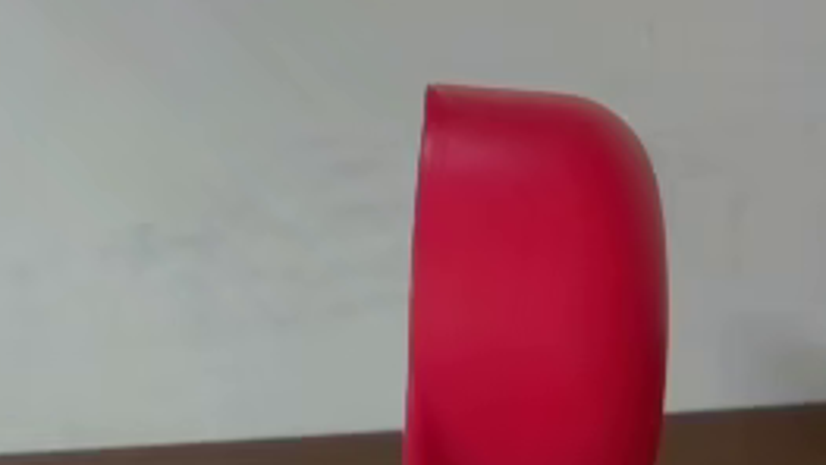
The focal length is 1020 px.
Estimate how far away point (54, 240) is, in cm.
58.2
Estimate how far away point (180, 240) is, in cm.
55.4
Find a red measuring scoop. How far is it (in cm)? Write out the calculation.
Pixel: (538, 274)
Endpoints: (411, 338), (665, 351)
Apparent span = sqrt((665 - 411)**2 + (351 - 338)**2) = 254 px
Physical span ~ 2.7 cm
Depth = focal length * physical span / apparent span = 1020 * 2.7 / 254 = 10.8 cm
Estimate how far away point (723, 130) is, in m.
0.432
